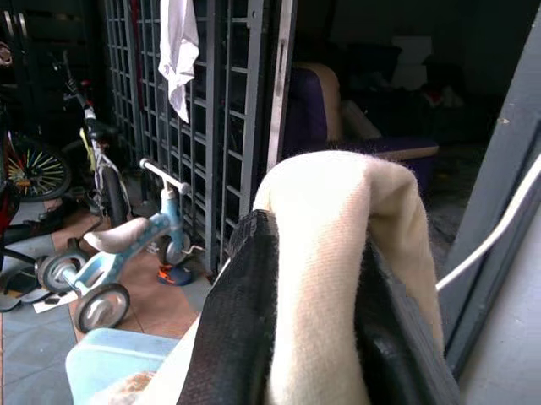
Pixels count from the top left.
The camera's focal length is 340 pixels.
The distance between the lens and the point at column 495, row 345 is 63.5cm.
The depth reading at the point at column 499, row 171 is 50.1cm.
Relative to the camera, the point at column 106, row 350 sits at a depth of 36.8cm.
